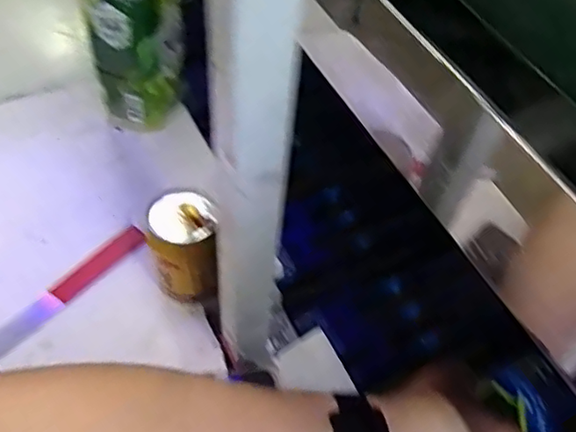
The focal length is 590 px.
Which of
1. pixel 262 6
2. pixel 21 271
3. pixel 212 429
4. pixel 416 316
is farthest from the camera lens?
pixel 416 316

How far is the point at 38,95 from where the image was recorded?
2.291 ft

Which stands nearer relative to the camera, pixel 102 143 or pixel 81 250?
pixel 81 250

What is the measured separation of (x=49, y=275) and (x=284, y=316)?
0.726 feet

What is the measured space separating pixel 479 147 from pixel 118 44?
0.360 m

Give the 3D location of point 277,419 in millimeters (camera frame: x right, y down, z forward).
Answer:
(-6, 118, 343)

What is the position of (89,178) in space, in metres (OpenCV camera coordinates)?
(-0.209, -0.039, 0.629)

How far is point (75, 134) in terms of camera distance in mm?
650

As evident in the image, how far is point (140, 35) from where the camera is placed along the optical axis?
56.4 centimetres

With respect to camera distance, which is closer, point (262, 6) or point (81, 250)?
point (262, 6)

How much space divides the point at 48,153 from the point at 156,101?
12.7 centimetres

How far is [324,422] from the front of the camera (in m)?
0.360

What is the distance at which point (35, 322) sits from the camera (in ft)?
1.718

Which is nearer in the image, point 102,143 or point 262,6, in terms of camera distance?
point 262,6

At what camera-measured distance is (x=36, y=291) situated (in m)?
0.540

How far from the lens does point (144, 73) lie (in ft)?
1.966

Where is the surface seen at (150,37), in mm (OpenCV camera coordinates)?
(-131, -171, 570)

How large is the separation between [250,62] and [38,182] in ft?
1.396

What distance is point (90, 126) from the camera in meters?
0.656

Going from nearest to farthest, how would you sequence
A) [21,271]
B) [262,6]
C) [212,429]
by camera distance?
[262,6] → [212,429] → [21,271]

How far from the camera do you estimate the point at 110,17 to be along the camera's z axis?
548mm

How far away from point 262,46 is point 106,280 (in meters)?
0.353

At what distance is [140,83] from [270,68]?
37.9cm
